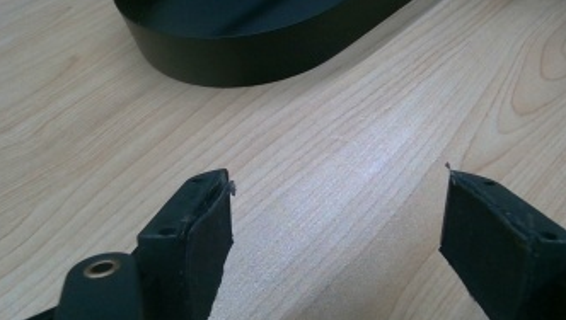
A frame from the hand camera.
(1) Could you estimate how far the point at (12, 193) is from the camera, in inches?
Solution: 7.0 inches or so.
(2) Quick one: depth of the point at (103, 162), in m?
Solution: Its depth is about 0.183 meters.
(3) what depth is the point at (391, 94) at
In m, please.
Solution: Roughly 0.184 meters.
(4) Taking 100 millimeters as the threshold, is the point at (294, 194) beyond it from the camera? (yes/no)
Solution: yes
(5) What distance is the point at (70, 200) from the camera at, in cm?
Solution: It's 17.2 centimeters away.
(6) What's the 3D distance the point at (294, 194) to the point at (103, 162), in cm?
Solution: Looks like 9.6 centimeters.
